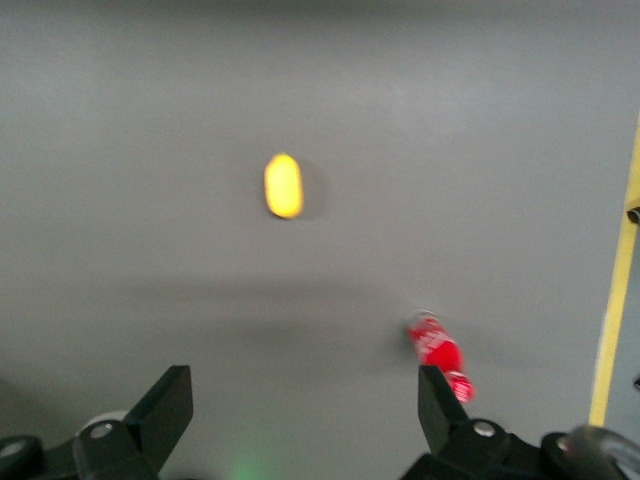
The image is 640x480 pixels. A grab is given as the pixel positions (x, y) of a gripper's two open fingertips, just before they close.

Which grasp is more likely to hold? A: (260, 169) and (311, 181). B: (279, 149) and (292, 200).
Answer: A

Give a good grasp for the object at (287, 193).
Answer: [[261, 186], [307, 185]]

